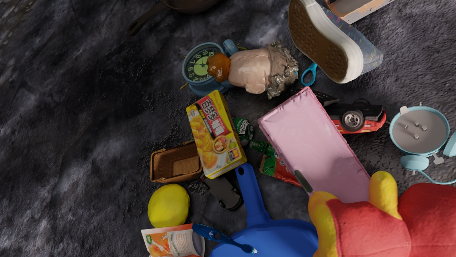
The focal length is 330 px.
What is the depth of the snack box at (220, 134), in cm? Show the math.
Edge pixels: (200, 99), (227, 171)
Actual size ≈ 14.0 cm
Apparent size = √((227 − 200)² + (171 − 99)²) = 77 px
Distance from the camera = focal length × actual size ÷ apparent size = 330 × 14.0 ÷ 77 = 60.0 cm
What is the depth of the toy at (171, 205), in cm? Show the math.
Edge pixels: (168, 184), (168, 226)
Actual size ≈ 8.4 cm
Apparent size = 226 − 184 = 42 px
Distance from the camera = focal length × actual size ÷ apparent size = 330 × 8.4 ÷ 42 = 66.0 cm
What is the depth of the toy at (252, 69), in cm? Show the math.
Edge pixels: (216, 80), (298, 64)
Actual size ≈ 15.5 cm
Apparent size = √((298 − 216)² + (80 − 64)²) = 84 px
Distance from the camera = focal length × actual size ÷ apparent size = 330 × 15.5 ÷ 84 = 60.9 cm
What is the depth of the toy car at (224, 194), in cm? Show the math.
Edge pixels: (203, 173), (234, 210)
Actual size ≈ 8.8 cm
Apparent size = √((234 − 203)² + (210 − 173)²) = 48 px
Distance from the camera = focal length × actual size ÷ apparent size = 330 × 8.8 ÷ 48 = 60.5 cm
